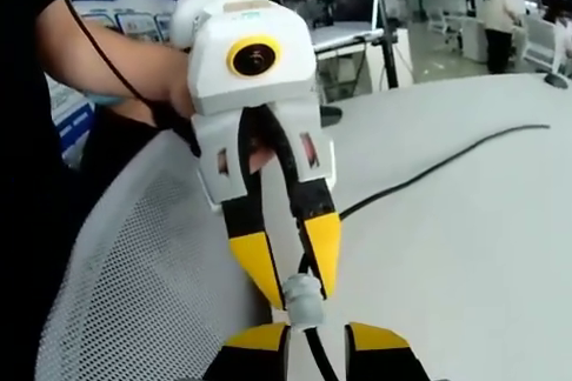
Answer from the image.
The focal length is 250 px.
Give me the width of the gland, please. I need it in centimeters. Roughly 2.0 cm
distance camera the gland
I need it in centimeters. Roughly 12.3 cm
